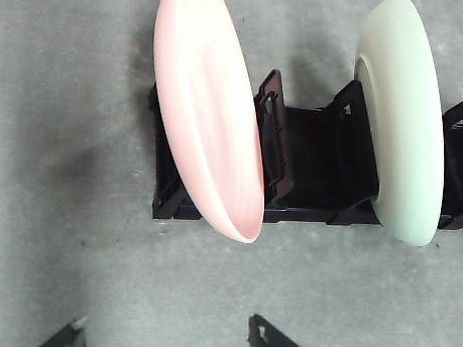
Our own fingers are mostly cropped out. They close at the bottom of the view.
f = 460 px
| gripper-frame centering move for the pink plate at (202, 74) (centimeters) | right 2.6, up 5.3 |
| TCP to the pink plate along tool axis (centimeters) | 28.1 |
